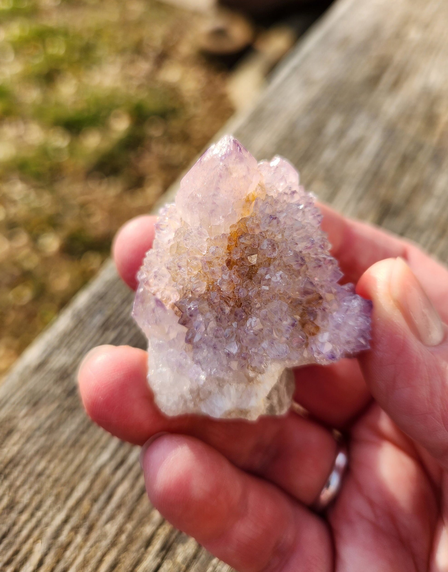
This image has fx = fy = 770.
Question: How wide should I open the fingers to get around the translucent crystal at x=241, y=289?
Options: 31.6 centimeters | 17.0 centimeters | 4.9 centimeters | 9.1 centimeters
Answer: 4.9 centimeters

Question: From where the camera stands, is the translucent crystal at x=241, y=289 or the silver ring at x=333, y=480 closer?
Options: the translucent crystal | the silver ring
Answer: the translucent crystal

